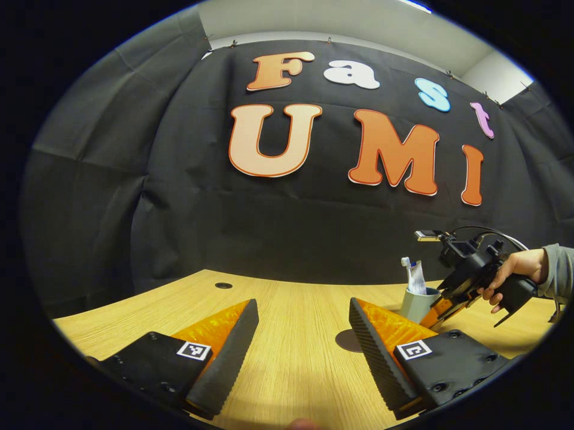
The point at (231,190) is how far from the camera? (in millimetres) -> 639mm.
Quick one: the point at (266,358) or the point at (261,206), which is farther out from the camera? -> The point at (261,206).
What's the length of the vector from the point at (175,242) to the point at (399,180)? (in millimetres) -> 847mm.
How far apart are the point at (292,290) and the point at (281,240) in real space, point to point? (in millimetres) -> 194mm.
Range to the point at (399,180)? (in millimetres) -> 589mm.
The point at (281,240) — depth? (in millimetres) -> 643mm.
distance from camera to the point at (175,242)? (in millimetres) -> 612mm.
